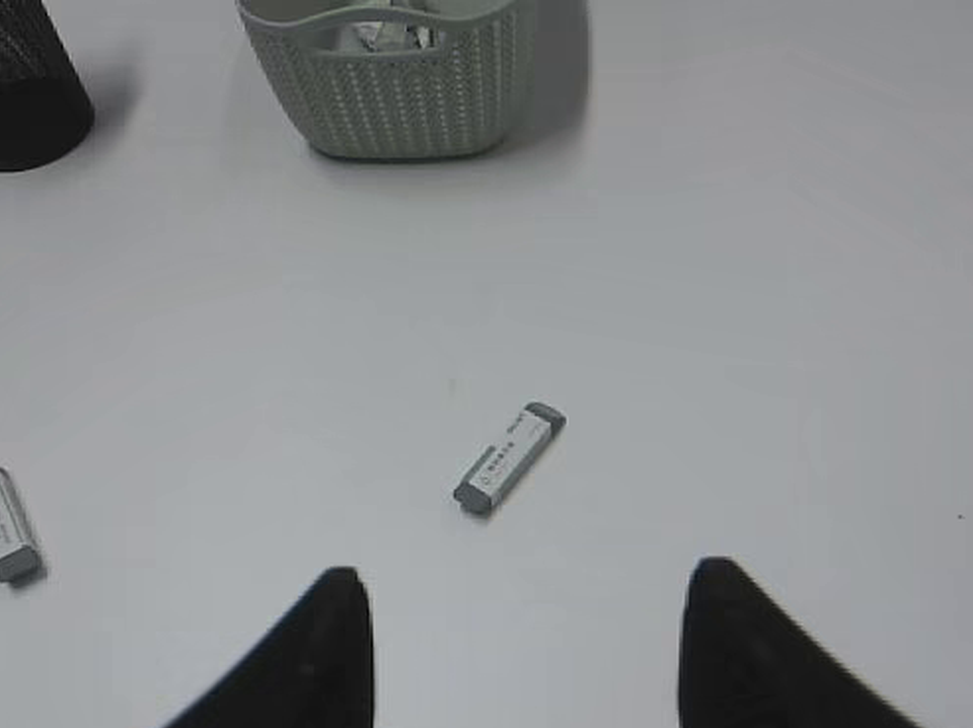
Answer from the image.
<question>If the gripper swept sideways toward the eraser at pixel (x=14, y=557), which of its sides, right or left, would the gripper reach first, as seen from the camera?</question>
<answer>Right</answer>
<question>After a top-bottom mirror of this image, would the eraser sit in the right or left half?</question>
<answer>Left</answer>
